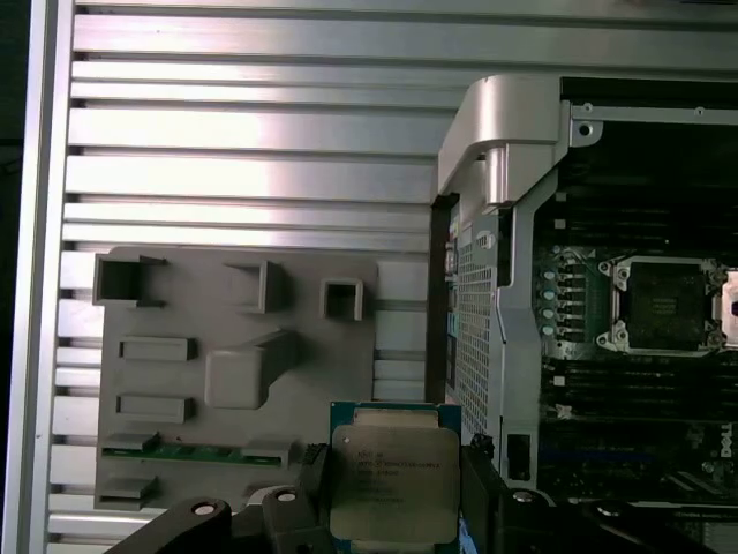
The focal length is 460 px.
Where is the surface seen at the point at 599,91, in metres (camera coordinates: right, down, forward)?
(0.102, -0.084, 0.200)

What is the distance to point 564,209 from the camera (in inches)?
13.31

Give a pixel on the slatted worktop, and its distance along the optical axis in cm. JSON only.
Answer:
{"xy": [231, 150], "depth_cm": 37.5}

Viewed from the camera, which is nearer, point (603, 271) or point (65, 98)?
point (603, 271)

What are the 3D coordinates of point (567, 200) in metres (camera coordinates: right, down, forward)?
(0.152, -0.063, 0.345)

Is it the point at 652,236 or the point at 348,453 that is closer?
the point at 348,453

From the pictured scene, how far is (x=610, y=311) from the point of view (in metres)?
0.345

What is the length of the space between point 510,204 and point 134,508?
0.340 metres

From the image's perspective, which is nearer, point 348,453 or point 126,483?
point 348,453

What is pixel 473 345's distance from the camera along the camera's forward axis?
262 millimetres

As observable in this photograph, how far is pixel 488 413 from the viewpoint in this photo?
0.220 metres

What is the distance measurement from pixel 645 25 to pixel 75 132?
482 millimetres

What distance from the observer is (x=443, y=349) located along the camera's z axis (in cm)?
34.9

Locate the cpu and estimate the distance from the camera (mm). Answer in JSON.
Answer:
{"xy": [391, 479], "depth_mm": 152}

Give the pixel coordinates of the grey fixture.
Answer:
(231, 346)

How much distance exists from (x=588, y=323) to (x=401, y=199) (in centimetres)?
17.3

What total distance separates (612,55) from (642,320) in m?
0.217

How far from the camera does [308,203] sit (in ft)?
1.221

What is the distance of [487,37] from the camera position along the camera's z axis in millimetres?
372

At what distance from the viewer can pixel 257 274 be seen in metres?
0.365
